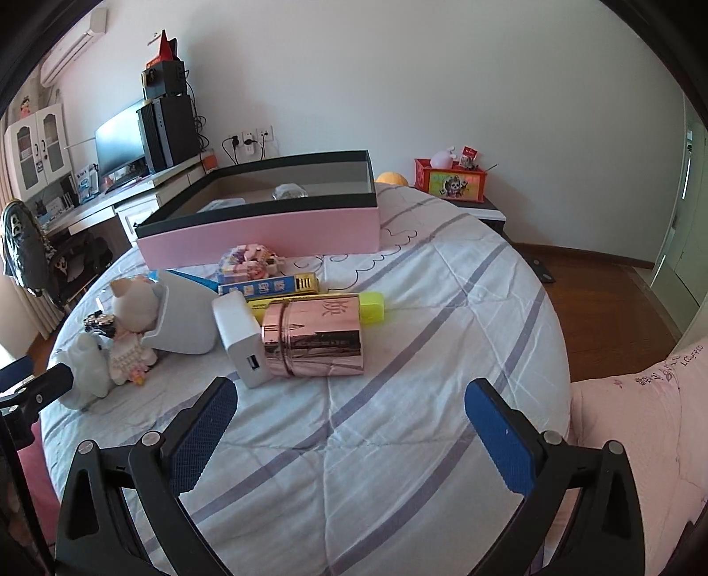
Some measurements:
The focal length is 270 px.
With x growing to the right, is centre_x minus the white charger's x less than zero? no
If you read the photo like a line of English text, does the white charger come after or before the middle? before
